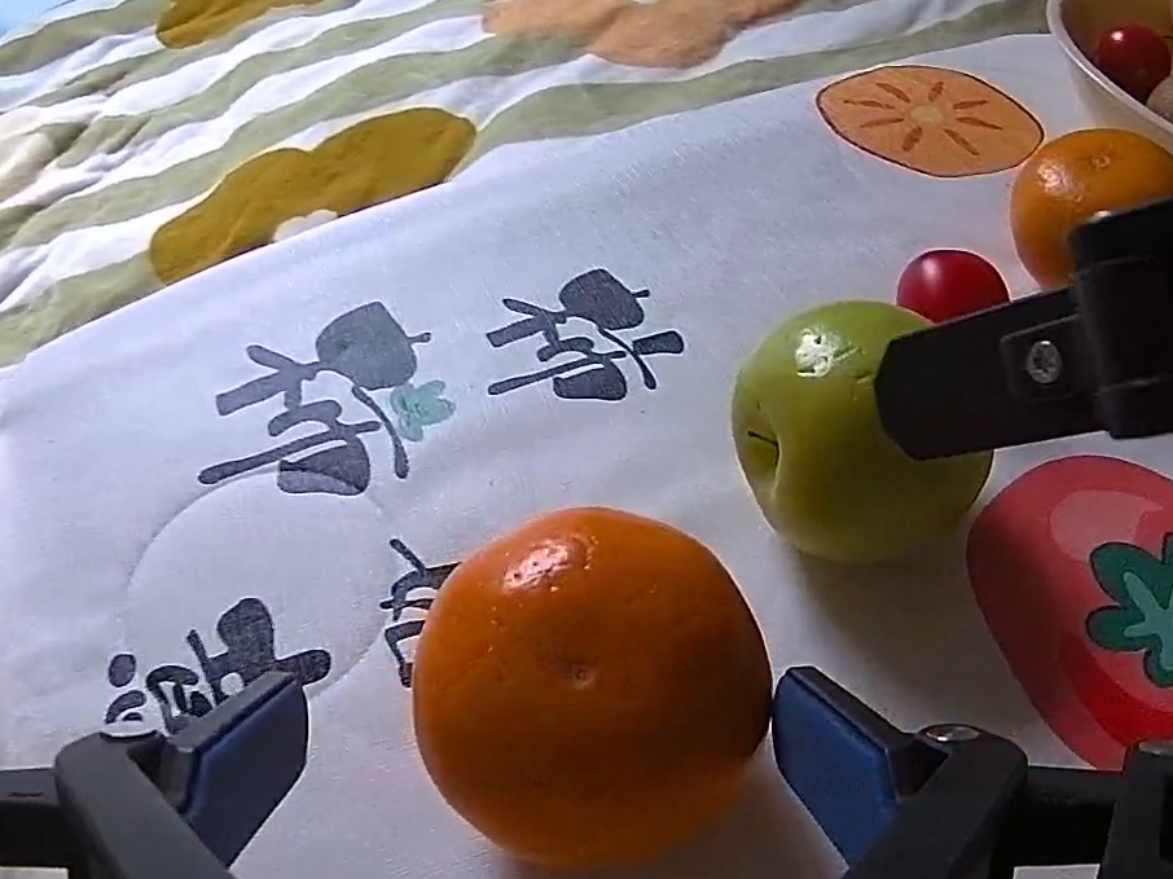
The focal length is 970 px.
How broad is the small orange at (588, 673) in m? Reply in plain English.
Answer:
Somewhere near 0.054 m.
